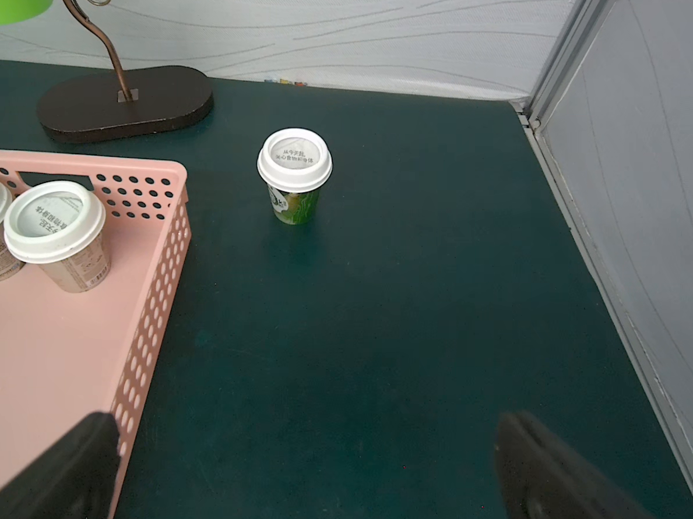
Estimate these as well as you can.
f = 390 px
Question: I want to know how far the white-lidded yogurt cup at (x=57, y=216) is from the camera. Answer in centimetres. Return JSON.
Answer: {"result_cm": 32.7}

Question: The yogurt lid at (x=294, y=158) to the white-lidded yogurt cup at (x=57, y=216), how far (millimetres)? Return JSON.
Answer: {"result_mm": 212}

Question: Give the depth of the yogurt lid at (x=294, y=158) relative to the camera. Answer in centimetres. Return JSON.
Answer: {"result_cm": 38.5}

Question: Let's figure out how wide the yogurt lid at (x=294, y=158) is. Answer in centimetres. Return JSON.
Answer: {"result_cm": 7.0}

